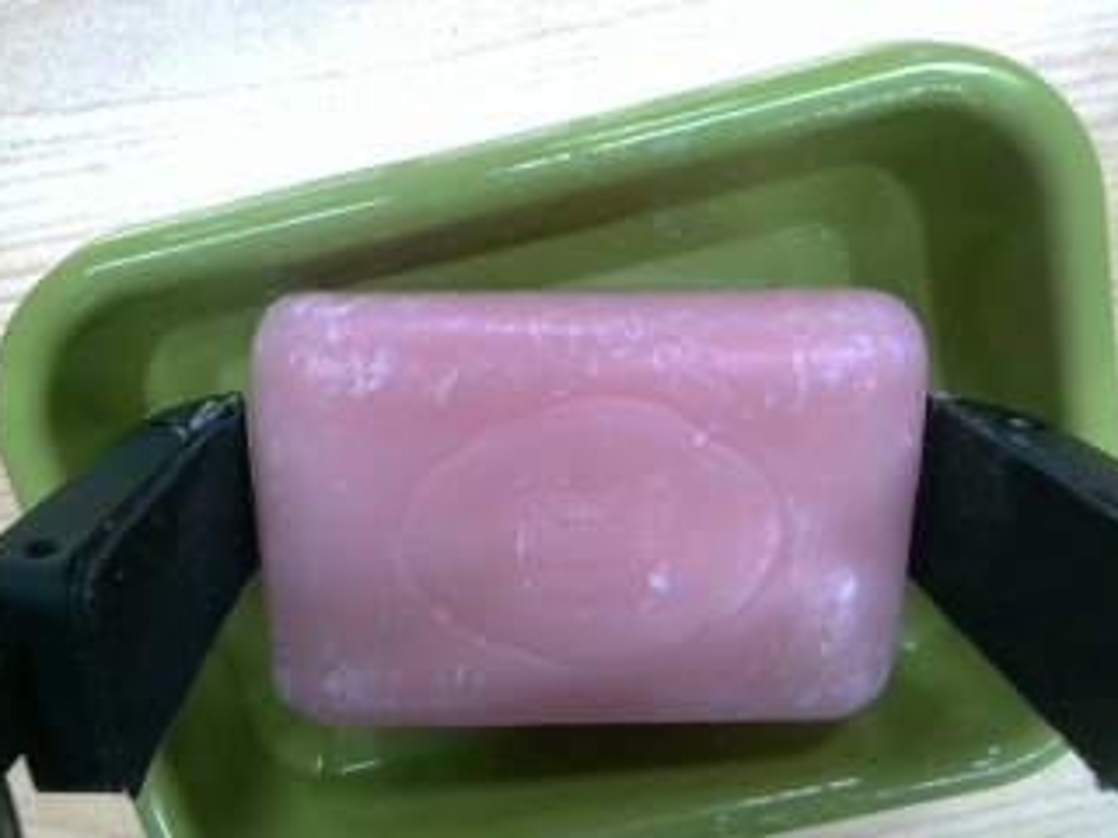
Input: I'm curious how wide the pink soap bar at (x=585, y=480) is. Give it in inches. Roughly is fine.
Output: 2 inches.
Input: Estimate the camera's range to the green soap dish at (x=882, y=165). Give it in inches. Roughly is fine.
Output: 4 inches.
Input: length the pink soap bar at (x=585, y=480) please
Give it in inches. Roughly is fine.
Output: 3 inches.
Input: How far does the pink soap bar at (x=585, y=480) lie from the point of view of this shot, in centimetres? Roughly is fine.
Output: 7 centimetres.
